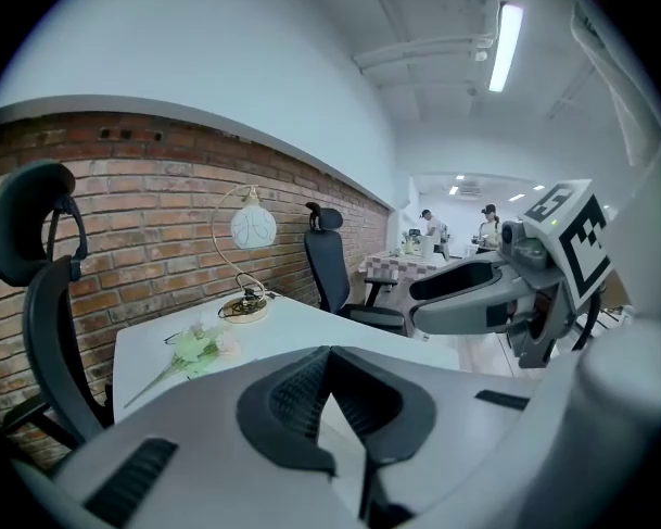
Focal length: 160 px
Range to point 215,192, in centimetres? 55.0 cm.
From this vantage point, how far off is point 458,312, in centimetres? 10.4 cm.
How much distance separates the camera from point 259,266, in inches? 30.9 in.
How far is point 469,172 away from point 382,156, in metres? 1.577 m.
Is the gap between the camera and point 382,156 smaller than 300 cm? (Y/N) Y.
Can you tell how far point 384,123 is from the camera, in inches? 71.7 in.
